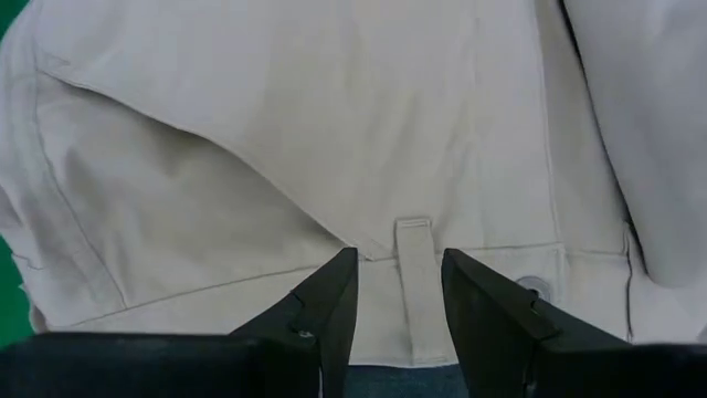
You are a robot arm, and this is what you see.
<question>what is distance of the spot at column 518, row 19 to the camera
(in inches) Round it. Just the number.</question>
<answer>7</answer>
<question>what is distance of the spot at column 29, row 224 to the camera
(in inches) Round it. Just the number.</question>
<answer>5</answer>
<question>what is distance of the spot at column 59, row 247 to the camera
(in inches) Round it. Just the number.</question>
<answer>6</answer>
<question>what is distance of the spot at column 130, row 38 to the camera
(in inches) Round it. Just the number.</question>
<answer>6</answer>
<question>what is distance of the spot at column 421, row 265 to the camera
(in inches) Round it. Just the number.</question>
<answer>6</answer>
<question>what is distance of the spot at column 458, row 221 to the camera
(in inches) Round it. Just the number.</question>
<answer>7</answer>
